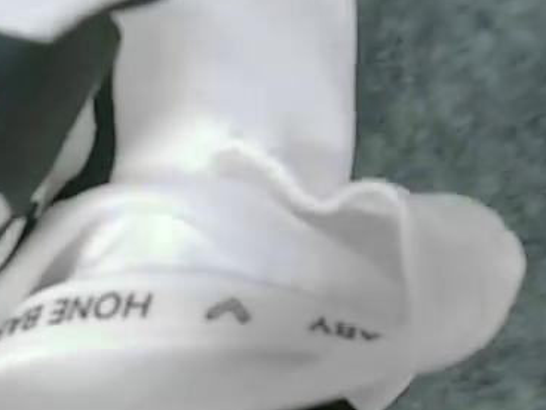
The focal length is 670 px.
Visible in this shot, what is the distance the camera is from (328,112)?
12.4 centimetres

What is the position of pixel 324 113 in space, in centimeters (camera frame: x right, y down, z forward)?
(0.9, -1.6, 12.4)

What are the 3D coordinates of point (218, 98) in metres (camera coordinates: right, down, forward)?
(-0.009, -0.018, 0.117)

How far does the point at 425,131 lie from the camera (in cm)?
12.0

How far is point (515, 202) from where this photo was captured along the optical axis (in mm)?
127

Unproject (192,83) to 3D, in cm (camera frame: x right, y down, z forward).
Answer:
(-1.4, -2.1, 11.6)

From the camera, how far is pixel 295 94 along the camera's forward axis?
0.399 ft

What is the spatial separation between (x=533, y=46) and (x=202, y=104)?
5.4 centimetres

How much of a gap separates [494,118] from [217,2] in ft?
0.166

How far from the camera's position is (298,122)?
0.122 m

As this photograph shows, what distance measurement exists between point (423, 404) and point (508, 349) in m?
0.020

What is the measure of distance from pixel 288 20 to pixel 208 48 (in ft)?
0.050

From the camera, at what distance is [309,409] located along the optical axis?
113 millimetres

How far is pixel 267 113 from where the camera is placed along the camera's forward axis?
0.394ft

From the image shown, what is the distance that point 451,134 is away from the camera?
120 mm

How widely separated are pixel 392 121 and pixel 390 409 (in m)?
0.063

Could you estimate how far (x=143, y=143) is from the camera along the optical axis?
11.7 cm
